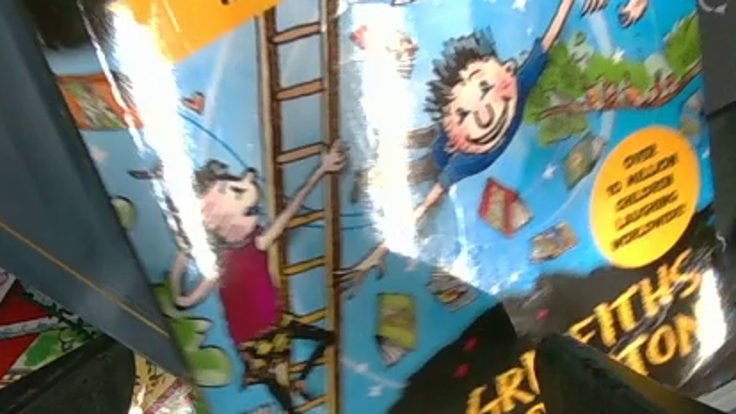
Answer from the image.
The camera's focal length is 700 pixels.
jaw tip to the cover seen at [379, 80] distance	59 mm
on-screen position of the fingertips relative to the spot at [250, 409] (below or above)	above
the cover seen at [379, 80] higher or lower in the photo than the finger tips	higher
